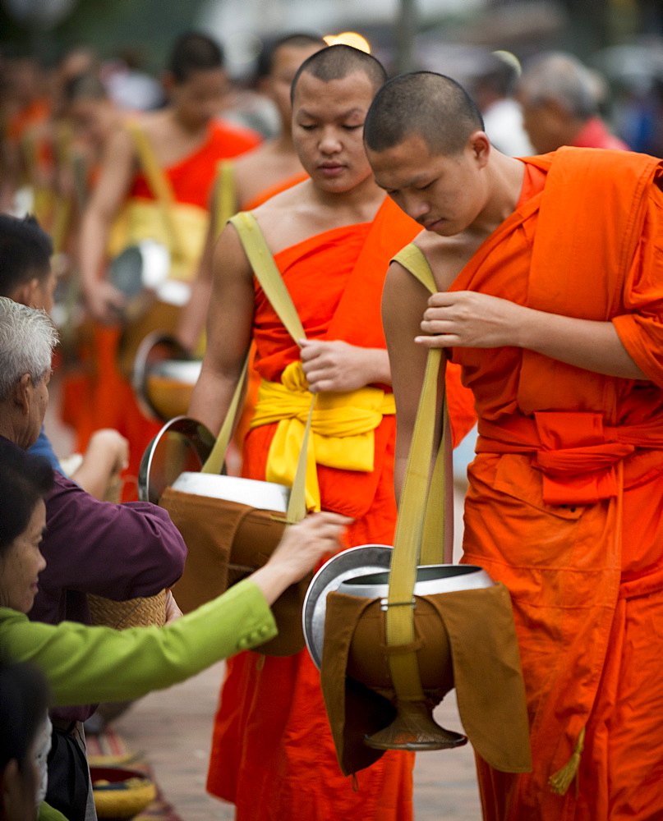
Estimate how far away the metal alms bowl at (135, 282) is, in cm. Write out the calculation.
Edge pixels: (167, 249), (121, 297)
Actual size: about 31.0 cm
Apparent size = sqrt((167 - 121)^2 + (297 - 249)^2) = 66 px
Focal length: about 2670 px
Distance from the camera = focal length * actual size / apparent size = 2670 * 31.0 / 66 = 1254.1 cm
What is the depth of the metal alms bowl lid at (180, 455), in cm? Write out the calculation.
Edge pixels: (201, 423), (139, 500)
Actual size: about 26.0 cm
Apparent size = sqrt((201 - 139)^2 + (500 - 423)^2) = 99 px
Distance from the camera = focal length * actual size / apparent size = 2670 * 26.0 / 99 = 701.2 cm
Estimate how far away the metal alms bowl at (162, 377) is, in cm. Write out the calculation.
Edge pixels: (163, 332), (163, 422)
Actual size: about 32.8 cm
Apparent size = 422 - 332 = 90 px
Distance from the camera = focal length * actual size / apparent size = 2670 * 32.8 / 90 = 973.1 cm
